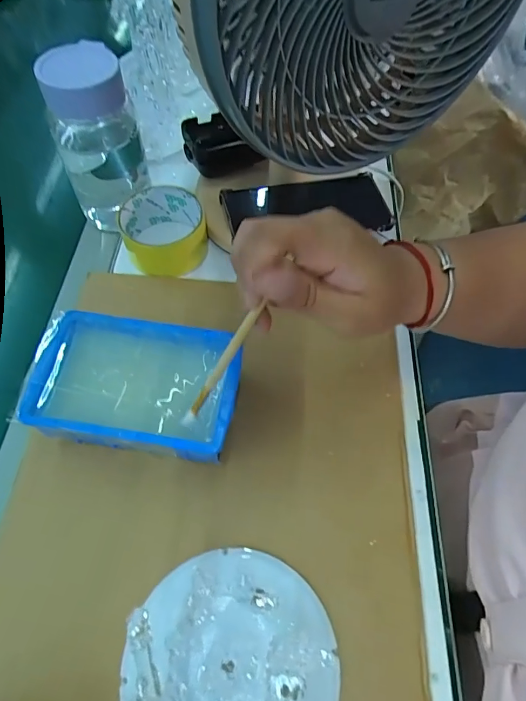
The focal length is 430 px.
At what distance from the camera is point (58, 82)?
1.140ft

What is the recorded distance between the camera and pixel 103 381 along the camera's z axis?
1.088ft

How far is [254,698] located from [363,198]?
0.435m

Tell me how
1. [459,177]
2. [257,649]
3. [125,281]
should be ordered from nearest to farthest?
[257,649] < [125,281] < [459,177]

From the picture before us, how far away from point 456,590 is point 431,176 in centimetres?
77.9

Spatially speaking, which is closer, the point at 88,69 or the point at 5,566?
the point at 5,566

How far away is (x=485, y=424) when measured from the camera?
1.571 feet

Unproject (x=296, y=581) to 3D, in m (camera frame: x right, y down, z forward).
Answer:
(0.023, 0.155, 0.291)

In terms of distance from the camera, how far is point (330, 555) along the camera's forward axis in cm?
30.8

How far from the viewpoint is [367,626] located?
28.7 centimetres

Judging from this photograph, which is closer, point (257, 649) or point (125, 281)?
point (257, 649)

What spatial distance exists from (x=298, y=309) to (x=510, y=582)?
0.178 metres

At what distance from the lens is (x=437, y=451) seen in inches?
17.81

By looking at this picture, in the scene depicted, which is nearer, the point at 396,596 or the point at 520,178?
the point at 396,596

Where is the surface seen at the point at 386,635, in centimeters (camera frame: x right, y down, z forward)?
(8.1, 18.7, 28.5)

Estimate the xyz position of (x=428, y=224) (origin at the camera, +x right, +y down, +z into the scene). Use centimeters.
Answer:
(36.6, -27.7, 95.9)

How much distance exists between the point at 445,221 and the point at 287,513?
0.840m

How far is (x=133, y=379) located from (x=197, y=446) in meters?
0.081

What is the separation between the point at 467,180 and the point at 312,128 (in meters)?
0.752

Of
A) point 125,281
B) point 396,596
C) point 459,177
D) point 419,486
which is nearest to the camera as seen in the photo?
point 396,596

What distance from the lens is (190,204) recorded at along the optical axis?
0.443 m

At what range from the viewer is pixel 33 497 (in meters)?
0.336

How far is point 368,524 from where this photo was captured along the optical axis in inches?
12.66
